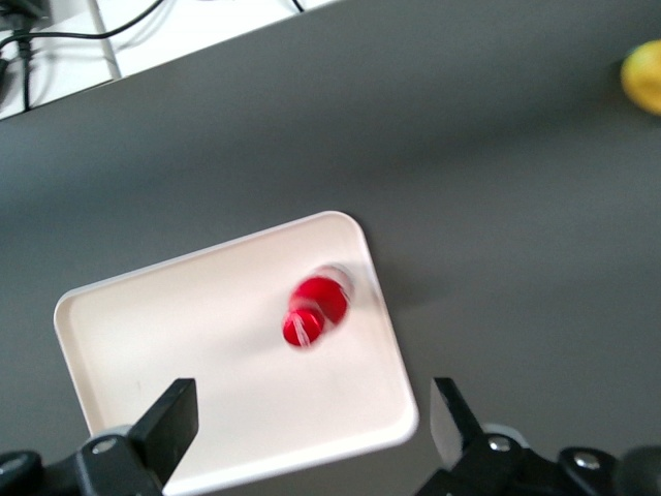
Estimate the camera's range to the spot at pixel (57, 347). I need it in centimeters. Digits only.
46.4
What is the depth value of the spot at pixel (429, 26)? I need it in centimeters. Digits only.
41.4
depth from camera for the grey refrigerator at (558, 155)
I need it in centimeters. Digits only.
no grey refrigerator in view
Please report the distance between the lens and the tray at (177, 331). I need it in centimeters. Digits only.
45.0
